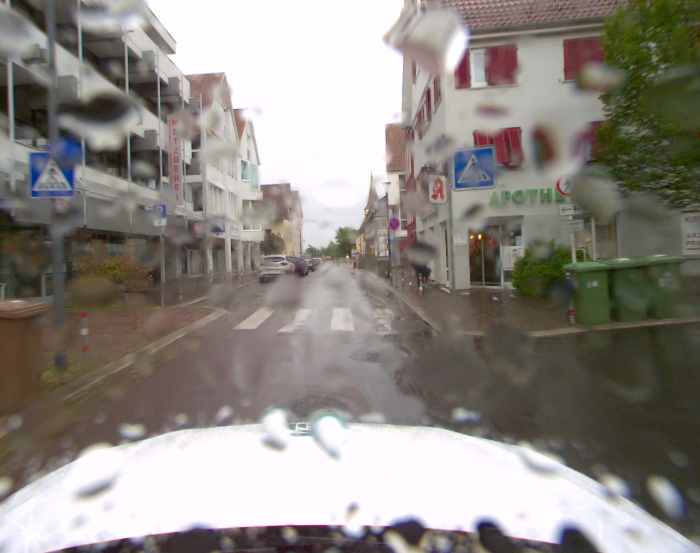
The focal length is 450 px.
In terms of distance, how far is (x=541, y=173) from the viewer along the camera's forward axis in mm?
14418

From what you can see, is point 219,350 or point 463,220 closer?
point 219,350

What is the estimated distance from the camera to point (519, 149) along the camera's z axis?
14.2m

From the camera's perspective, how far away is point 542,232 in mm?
14469

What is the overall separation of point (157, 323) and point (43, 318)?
542cm

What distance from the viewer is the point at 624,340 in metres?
8.29

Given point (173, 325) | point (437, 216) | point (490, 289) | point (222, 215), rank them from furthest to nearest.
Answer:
point (222, 215), point (437, 216), point (490, 289), point (173, 325)

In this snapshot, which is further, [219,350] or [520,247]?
[520,247]

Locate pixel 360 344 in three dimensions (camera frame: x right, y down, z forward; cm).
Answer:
(12, 112, 765)

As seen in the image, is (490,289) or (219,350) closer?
(219,350)

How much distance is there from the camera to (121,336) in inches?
323

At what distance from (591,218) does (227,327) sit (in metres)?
11.7

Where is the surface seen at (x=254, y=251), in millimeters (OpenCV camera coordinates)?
(-10321, -2672, 46413)

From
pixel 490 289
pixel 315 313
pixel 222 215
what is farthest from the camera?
pixel 222 215

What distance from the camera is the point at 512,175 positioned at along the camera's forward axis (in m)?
14.4

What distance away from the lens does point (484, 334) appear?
8.35 m

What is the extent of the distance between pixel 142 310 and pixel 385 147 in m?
8.31

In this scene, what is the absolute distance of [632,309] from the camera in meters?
8.30

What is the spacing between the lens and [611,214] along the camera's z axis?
49.8 ft

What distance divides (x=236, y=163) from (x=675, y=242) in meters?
30.3

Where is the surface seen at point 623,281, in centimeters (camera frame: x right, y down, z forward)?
(460, 6, 826)

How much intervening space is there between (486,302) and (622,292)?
4328 millimetres

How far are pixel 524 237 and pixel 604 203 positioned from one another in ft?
7.98
